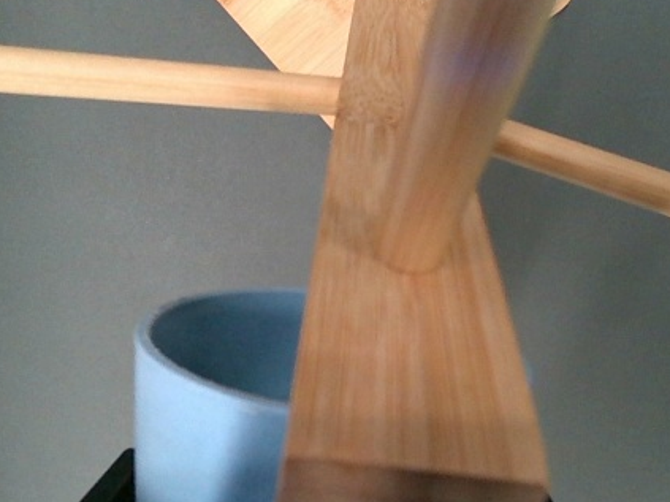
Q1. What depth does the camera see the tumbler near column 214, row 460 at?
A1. 3.9 in

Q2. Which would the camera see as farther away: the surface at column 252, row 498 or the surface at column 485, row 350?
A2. the surface at column 252, row 498

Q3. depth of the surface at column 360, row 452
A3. 2.5 in

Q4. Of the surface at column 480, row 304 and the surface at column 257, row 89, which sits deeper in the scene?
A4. the surface at column 257, row 89

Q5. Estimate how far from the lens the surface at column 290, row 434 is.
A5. 2.6 in

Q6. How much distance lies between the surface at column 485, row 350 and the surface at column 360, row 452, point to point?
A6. 0.9 in

